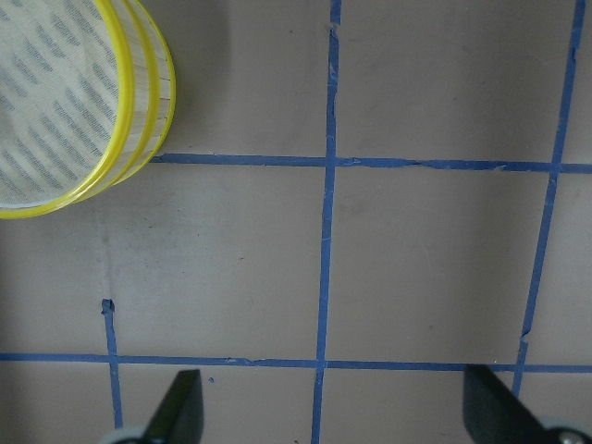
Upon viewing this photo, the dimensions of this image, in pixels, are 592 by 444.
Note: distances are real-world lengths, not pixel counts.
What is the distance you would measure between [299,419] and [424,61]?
1.427ft

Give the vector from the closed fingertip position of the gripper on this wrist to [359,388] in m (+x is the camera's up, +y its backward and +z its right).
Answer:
(-0.144, -0.361, 0.063)

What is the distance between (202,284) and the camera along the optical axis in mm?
488

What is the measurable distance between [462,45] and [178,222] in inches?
13.44

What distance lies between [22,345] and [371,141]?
1.536ft

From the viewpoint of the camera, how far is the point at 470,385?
5.52 inches

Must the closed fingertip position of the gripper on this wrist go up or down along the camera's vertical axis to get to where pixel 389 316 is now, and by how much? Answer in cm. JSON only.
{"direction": "down", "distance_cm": 5.2}

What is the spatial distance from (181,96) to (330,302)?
0.903 ft

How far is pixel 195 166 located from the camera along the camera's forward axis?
455 mm

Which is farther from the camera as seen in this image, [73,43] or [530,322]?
[530,322]

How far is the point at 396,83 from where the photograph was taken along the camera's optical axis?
0.428 m

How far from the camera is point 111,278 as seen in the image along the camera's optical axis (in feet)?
1.597

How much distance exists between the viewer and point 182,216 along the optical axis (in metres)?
0.468

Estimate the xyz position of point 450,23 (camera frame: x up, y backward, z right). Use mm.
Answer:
(191, -413, 147)

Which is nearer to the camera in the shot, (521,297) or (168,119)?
(168,119)

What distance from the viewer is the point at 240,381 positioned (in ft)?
1.704

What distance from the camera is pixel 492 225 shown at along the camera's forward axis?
465 mm

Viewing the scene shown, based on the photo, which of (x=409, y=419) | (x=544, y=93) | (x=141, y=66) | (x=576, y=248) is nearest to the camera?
(x=141, y=66)

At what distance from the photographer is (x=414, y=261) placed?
47.9 cm

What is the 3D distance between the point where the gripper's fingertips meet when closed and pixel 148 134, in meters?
0.299

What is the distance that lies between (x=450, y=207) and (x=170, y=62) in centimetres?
32.2

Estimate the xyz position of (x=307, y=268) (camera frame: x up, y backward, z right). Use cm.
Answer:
(-5.2, -48.3, 1.1)

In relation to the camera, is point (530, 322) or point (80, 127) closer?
point (80, 127)

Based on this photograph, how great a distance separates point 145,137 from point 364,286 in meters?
0.279

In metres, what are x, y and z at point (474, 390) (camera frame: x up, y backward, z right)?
(-0.053, -0.136, 0.056)

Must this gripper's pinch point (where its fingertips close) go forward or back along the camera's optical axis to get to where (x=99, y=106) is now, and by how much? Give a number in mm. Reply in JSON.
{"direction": "forward", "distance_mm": 195}

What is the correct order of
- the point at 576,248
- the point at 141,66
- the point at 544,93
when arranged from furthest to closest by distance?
the point at 576,248 → the point at 544,93 → the point at 141,66
